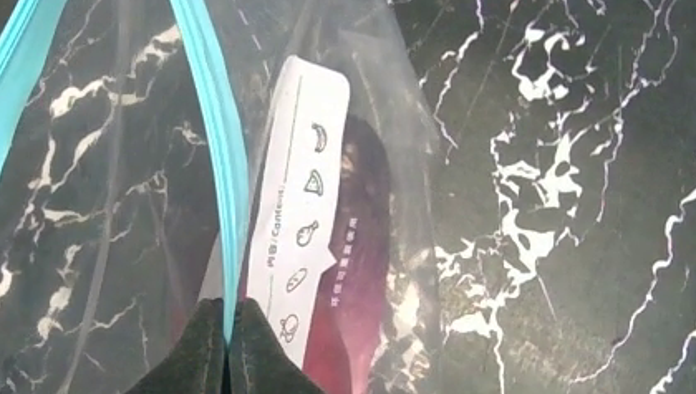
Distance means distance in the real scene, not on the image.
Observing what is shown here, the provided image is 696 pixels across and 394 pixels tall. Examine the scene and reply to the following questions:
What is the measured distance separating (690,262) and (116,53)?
316 millimetres

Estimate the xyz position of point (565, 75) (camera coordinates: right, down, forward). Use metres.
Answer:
(0.112, -0.064, 0.401)

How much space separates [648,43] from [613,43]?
18 millimetres

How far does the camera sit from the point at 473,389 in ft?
1.200

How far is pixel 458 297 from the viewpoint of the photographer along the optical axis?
0.375 metres

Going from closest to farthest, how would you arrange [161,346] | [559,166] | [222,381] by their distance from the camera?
[222,381], [161,346], [559,166]

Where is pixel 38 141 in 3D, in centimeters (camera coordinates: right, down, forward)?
(-17.2, -3.1, 38.0)

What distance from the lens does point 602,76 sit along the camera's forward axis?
1.318 feet

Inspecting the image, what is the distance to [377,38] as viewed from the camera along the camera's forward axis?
0.395m

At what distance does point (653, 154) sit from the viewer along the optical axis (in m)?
0.394

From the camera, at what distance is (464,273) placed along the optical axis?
0.377 metres

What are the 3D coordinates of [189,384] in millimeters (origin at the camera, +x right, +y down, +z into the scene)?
(-22, 26, 96)

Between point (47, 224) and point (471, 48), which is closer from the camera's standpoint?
point (47, 224)

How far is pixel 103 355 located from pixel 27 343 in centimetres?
4.4

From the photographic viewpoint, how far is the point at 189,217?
0.375 m

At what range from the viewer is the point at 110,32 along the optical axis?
0.387 metres

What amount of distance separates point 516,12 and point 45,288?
295 mm

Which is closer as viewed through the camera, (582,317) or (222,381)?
(222,381)

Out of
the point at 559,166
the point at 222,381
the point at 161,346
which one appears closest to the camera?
the point at 222,381

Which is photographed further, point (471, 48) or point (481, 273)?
point (471, 48)

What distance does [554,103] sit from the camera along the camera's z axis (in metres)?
0.398

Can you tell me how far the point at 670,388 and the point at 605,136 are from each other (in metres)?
0.128

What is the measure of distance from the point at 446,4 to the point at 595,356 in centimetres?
19.9
